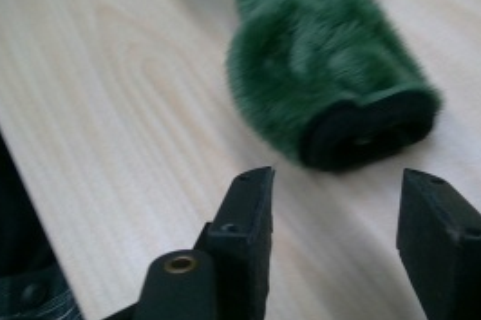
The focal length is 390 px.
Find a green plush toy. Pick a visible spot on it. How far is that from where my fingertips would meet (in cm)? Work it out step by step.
Where the fingertips would meet: pixel (328, 192), depth ≈ 11.2 cm
Green plush toy: pixel (337, 98), depth ≈ 12.4 cm
Forward = object depth − fingertip depth = 12.4 − 11.2 = 1.2 cm
Right of the fingertips ≈ 0.4 cm
Down from the fingertips ≈ -2.9 cm
Distance = √(forward² + right² + down²) = √(1.2² + 0.4² + (-2.9)²) = 3.2 cm
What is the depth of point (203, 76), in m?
0.171
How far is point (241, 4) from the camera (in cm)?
17.2
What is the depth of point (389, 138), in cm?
13.7
